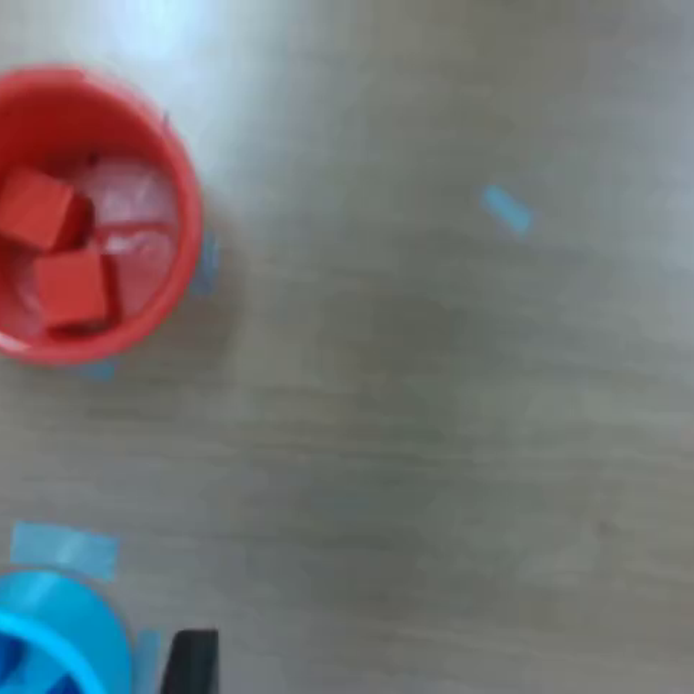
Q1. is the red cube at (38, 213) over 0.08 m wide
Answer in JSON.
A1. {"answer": false}

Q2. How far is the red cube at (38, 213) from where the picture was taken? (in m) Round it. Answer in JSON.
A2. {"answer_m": 0.33}

